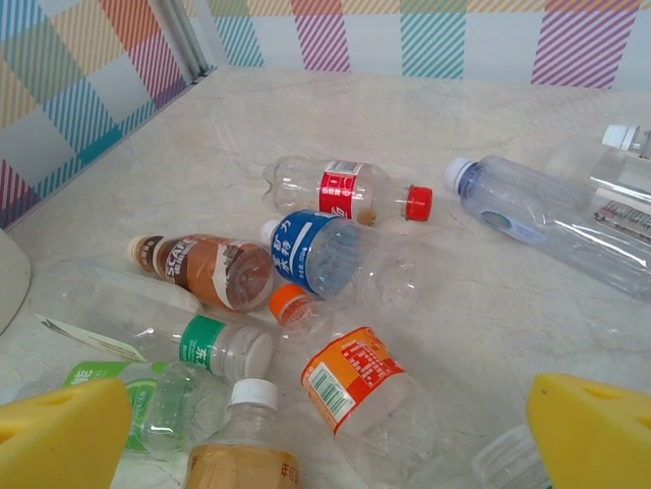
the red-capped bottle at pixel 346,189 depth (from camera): 34.7 cm
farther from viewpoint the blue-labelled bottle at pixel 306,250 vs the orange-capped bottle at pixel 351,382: The blue-labelled bottle
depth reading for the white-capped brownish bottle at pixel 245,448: 21.4 cm
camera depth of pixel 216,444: 21.8 cm
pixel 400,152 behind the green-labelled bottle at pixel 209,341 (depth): 17.5 cm
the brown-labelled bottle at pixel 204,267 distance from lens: 31.3 cm
